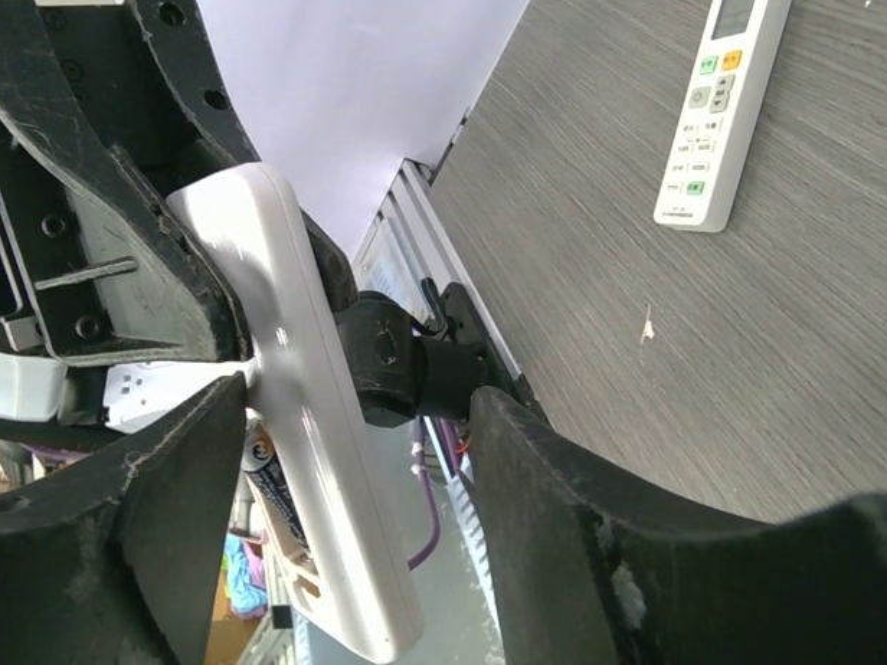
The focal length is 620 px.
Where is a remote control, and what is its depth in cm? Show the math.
Pixel: (723, 124)
Endpoints: (688, 87), (759, 108)
Size in the image = sqrt((759 - 688)^2 + (108 - 87)^2) = 74 px
Real size ≈ 3.8 cm
Depth = focal length * real size / size in the image = 620 * 3.8 / 74 = 31.8 cm
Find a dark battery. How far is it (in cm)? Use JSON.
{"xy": [261, 464], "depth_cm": 15.3}
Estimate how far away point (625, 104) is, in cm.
42.2
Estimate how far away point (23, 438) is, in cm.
48.9
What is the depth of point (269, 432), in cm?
14.9
